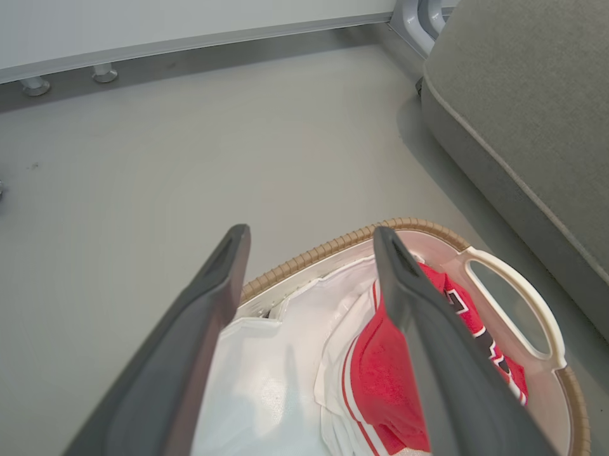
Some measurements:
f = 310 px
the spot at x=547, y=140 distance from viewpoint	0.33 meters
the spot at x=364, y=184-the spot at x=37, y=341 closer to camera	The spot at x=37, y=341
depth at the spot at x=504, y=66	0.34 meters
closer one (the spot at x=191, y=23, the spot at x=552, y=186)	The spot at x=552, y=186
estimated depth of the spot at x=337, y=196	0.46 meters
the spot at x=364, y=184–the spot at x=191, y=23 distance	0.35 meters
